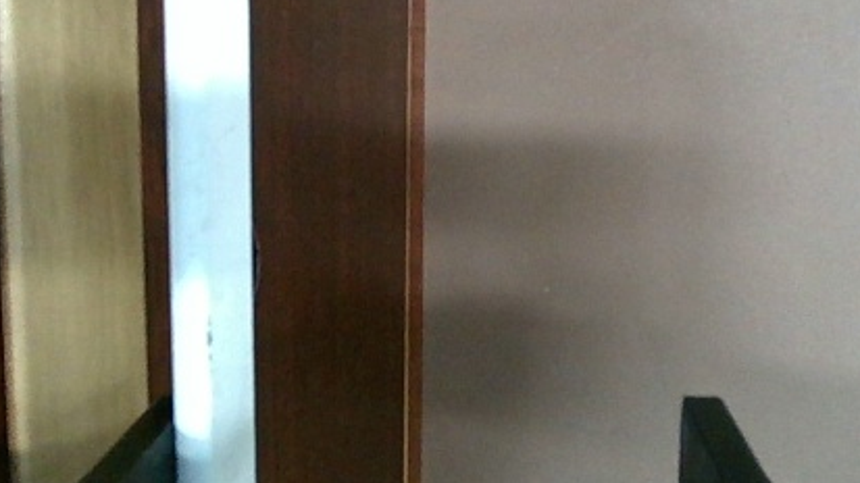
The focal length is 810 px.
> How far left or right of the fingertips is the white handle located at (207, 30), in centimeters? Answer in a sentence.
I need to move sideways to line up with the white handle located at (207, 30), and the move is 3.4 cm to the left.
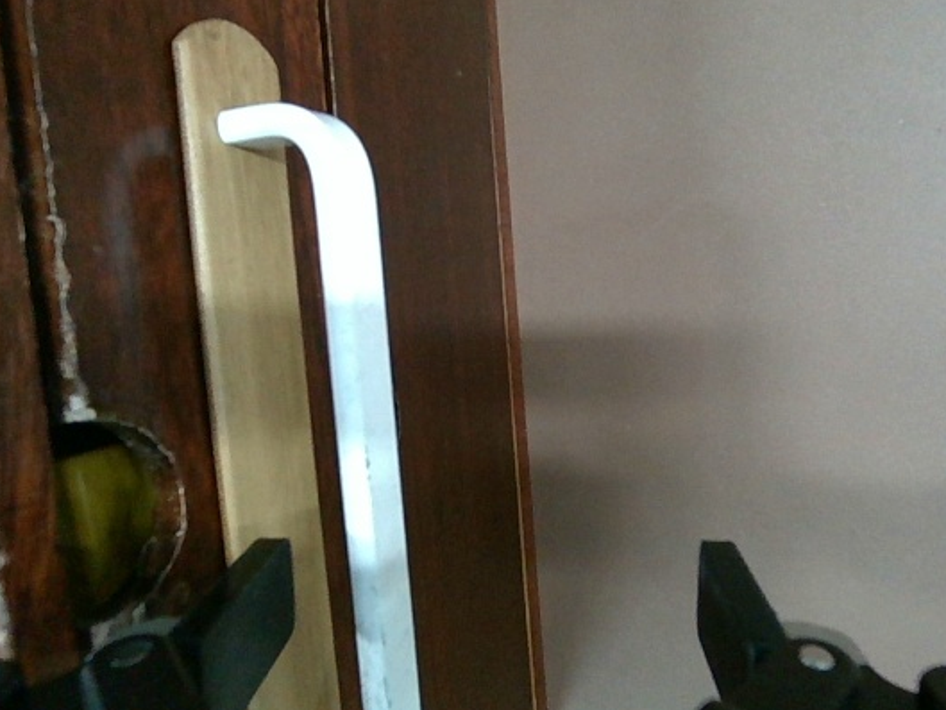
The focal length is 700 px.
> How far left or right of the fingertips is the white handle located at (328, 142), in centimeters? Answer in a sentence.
I need to move sideways to line up with the white handle located at (328, 142), and the move is 3.4 cm to the left.
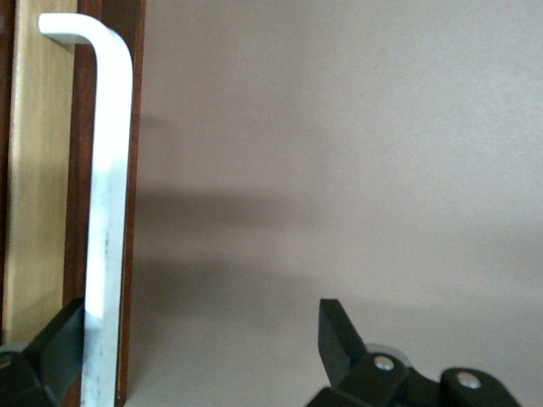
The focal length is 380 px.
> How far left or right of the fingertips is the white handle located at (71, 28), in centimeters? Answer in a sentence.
I need to move sideways to line up with the white handle located at (71, 28), and the move is 4.6 cm to the left.
